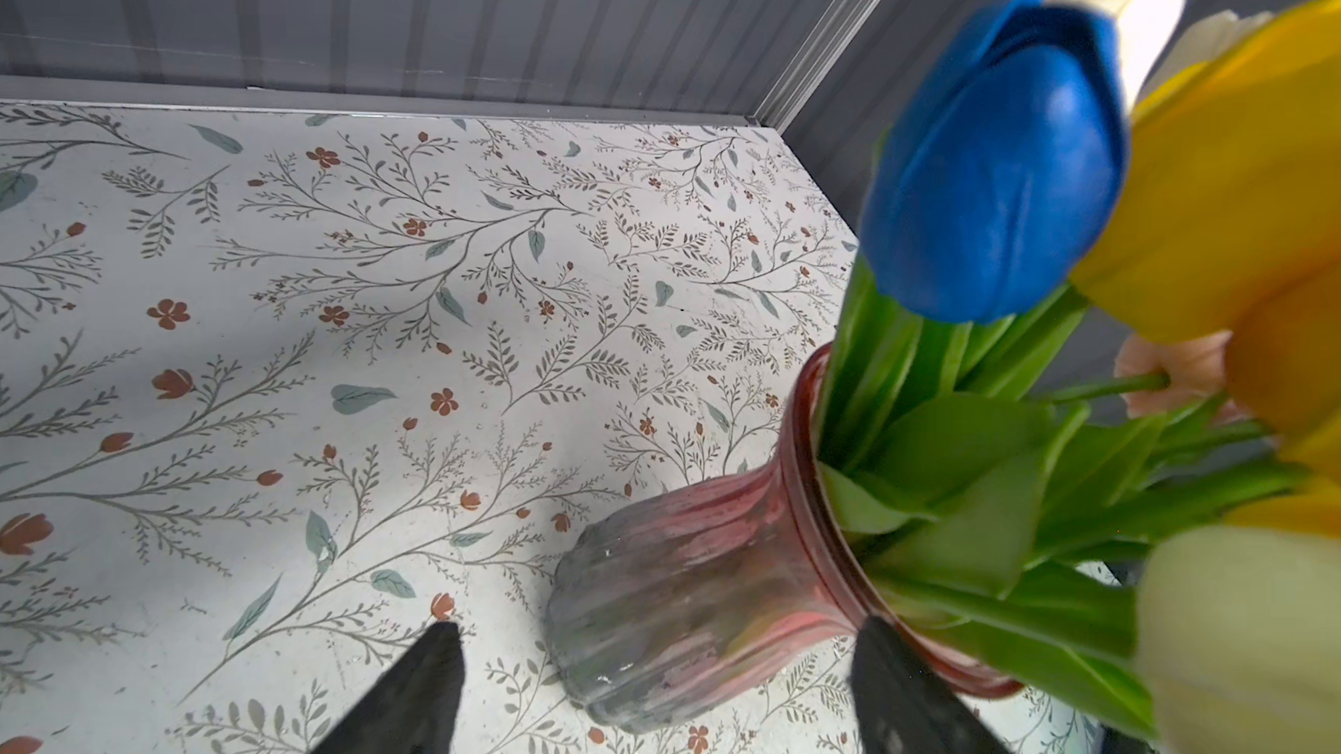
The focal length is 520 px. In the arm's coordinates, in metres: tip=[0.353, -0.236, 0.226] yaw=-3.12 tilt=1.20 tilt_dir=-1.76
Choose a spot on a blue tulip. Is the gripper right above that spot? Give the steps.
Blue tulip: at (996, 162)
Where the gripper would land: (449, 737)
Offset right in the picture: about 0.009 m
Offset up in the picture: about 0.040 m
Picture right, in the arm's axes = (cos(yaw), sin(yaw)) = (cos(-3.12), sin(-3.12)) = (-1.000, -0.022)
Picture up, in the arm's axes = (-sin(yaw), cos(yaw)) = (0.022, -1.000)
Move = offset right * picture right + offset up * picture up = 0.009 * (-1.000, -0.022) + 0.040 * (0.022, -1.000) = (-0.008, -0.040) m
Goal = tip + move = (0.353, -0.236) + (-0.008, -0.040) = (0.345, -0.276) m
Length of the move = sqrt((-0.008)^2 + (-0.040)^2) = 0.041 m
Lined up (within 0.02 m)? 0.041 >= 0.02, so no
